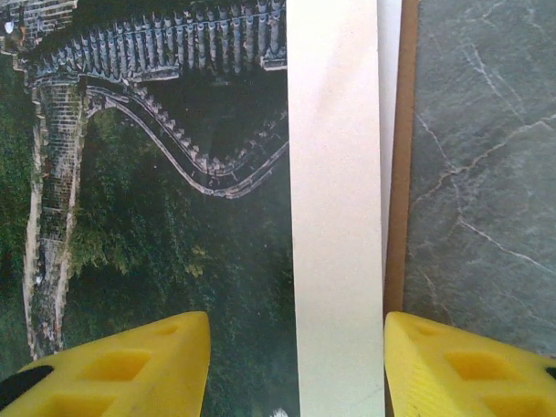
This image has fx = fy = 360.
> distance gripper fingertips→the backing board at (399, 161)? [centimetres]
5.2cm
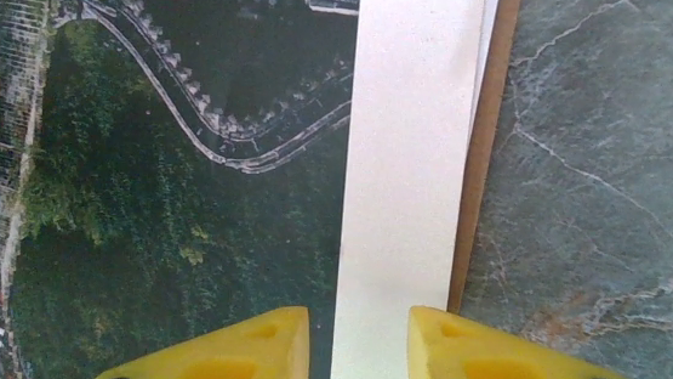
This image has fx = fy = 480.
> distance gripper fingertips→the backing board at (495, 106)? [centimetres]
5.2cm
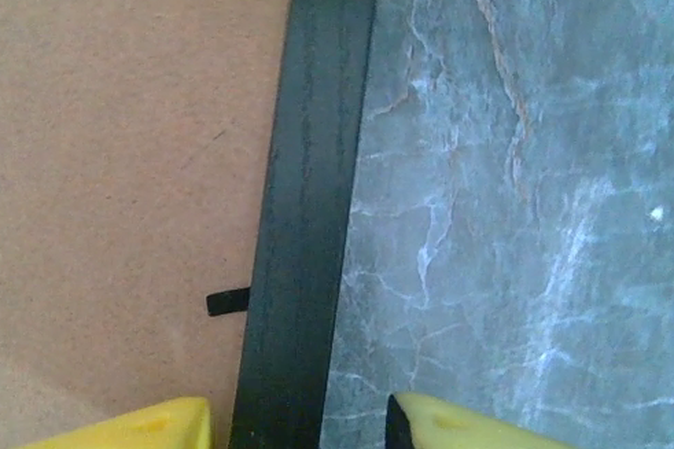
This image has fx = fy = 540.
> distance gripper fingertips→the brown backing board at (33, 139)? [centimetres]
9.8cm
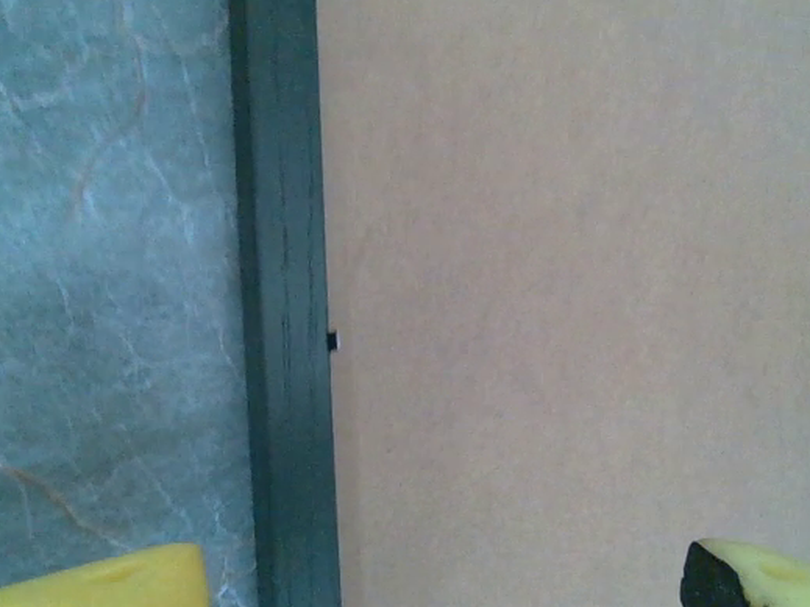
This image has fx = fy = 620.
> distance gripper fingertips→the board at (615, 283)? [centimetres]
12.3cm
